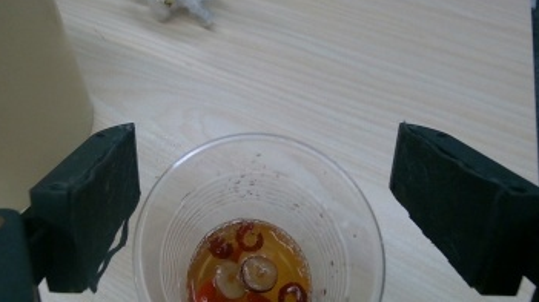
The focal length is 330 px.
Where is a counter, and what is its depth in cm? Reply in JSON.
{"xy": [386, 57], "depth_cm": 27.9}
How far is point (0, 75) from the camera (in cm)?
14.8
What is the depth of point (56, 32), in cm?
17.9
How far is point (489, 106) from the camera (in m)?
0.249
